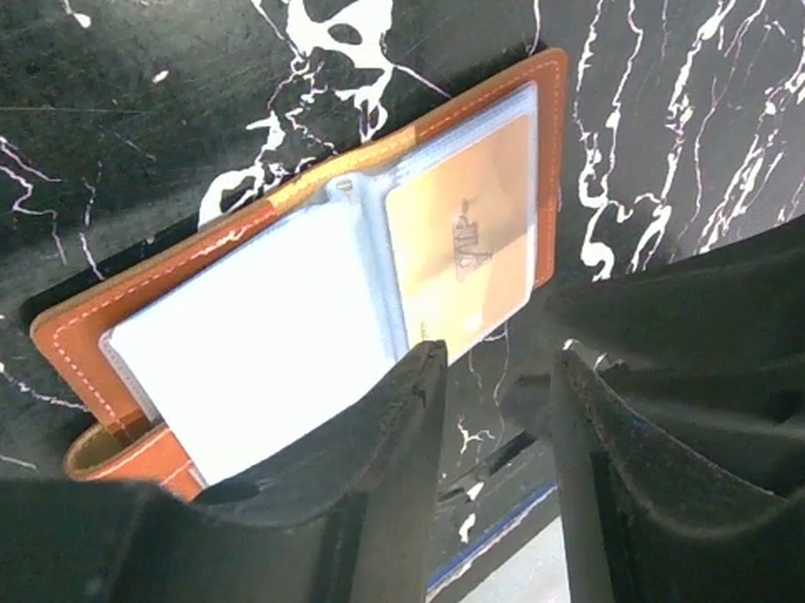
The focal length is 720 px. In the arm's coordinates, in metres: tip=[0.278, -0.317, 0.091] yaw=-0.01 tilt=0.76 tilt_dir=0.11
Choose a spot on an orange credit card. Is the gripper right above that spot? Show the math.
Orange credit card: at (463, 231)
Spot straight below the gripper: (322, 209)
Gap right in the image ≈ 0.043 m
Gap up in the image ≈ -0.033 m
Image right, in the arm's axes = (cos(yaw), sin(yaw)) = (cos(-0.01), sin(-0.01)) = (1.000, -0.010)
Image up, in the arm's axes = (-sin(yaw), cos(yaw)) = (0.010, 1.000)
Move = gap right × image right + gap up × image up = 0.043 × (1.000, -0.010) + (-0.033) × (0.010, 1.000) = (0.043, -0.033) m
Goal = tip + move = (0.278, -0.317) + (0.043, -0.033) = (0.321, -0.350) m
Distance to move = √(0.043² + (-0.033)²) = 0.054 m
Lined up (within 0.02 m)? 0.054 ≥ 0.02, so no
